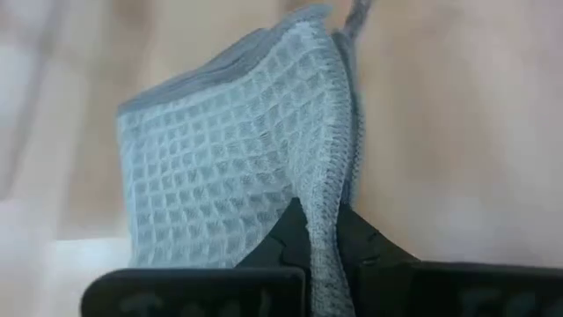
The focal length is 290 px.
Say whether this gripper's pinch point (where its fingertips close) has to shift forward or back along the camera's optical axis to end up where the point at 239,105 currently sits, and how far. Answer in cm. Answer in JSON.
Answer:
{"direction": "forward", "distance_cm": 3.0}

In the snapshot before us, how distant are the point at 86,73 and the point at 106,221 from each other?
0.11 meters

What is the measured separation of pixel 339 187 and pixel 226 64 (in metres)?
0.09

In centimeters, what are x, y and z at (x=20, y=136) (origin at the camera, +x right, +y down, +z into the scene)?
(-17.6, -1.6, 19.0)

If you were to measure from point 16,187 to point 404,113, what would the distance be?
22.4cm

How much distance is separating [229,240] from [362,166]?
0.06 m

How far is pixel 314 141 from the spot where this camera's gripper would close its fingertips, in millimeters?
26

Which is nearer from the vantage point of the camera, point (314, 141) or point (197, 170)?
point (314, 141)

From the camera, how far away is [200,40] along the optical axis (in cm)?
16.9

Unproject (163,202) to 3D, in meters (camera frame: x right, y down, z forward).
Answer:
(-0.057, 0.020, 0.136)

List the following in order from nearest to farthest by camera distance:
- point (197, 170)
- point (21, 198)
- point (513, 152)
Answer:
point (513, 152) < point (197, 170) < point (21, 198)

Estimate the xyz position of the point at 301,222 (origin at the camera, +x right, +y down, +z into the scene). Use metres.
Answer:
(0.005, 0.018, 0.083)

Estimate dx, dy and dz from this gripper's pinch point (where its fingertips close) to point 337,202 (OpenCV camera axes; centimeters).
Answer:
(0.8, -0.4, -1.4)

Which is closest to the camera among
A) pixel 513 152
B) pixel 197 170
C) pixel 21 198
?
pixel 513 152

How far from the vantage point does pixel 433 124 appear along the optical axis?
0.11m

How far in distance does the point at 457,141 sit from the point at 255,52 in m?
0.10

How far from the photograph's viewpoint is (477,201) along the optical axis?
10.1 centimetres

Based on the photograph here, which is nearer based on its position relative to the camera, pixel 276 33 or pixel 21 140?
pixel 276 33

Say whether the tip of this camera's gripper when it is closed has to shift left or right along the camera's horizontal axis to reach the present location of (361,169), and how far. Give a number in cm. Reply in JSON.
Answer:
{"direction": "right", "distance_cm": 2.2}

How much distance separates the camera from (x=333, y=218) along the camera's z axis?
85 millimetres

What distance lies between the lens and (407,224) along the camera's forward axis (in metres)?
0.10

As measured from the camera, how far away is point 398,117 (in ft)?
0.39

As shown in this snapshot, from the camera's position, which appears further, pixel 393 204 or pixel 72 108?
pixel 72 108

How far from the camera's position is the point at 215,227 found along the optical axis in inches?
4.92

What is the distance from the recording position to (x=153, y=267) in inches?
4.99

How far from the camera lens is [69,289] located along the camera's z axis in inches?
5.43

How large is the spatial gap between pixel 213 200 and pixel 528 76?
13.8cm
